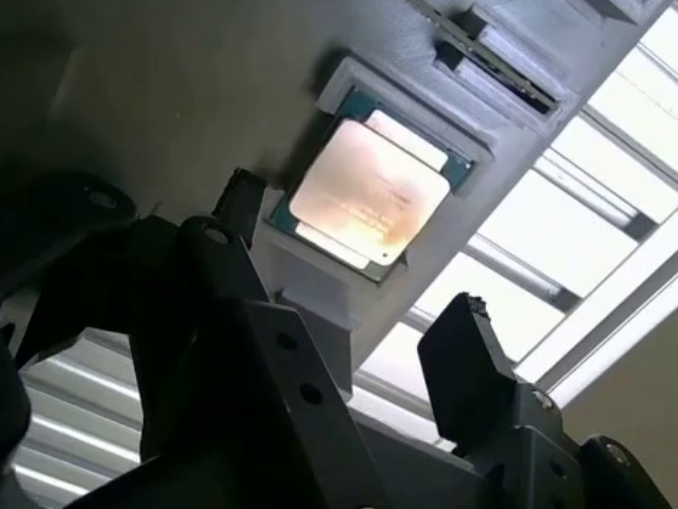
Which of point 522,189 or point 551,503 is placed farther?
point 522,189

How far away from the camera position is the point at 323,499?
0.061 meters

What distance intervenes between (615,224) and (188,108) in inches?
6.31

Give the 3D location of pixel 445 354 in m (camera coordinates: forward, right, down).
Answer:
(0.145, 0.027, 0.026)

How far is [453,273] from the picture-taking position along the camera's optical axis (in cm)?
22.3

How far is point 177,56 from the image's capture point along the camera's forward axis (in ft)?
0.576

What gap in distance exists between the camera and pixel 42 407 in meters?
0.254

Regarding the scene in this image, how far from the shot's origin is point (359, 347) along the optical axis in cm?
23.2

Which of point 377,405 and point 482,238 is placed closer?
point 482,238

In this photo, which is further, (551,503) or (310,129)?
(310,129)

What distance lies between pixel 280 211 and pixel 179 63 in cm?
5.5

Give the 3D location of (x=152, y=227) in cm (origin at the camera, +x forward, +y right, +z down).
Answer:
(11.0, -3.6, -0.5)

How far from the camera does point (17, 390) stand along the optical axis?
0.198ft

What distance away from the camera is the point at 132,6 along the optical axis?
168 millimetres

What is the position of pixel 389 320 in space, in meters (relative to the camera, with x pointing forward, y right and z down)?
(0.225, 0.020, 0.026)

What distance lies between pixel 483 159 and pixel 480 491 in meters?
0.118

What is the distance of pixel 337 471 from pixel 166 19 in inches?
5.92

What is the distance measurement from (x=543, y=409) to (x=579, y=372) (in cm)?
14.6

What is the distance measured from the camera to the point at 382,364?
246 mm

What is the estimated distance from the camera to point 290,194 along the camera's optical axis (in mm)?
186

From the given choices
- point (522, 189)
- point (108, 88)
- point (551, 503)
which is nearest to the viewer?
point (551, 503)

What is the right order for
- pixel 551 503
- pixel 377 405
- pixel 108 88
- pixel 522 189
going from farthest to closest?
1. pixel 377 405
2. pixel 522 189
3. pixel 108 88
4. pixel 551 503

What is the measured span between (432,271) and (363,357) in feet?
0.161
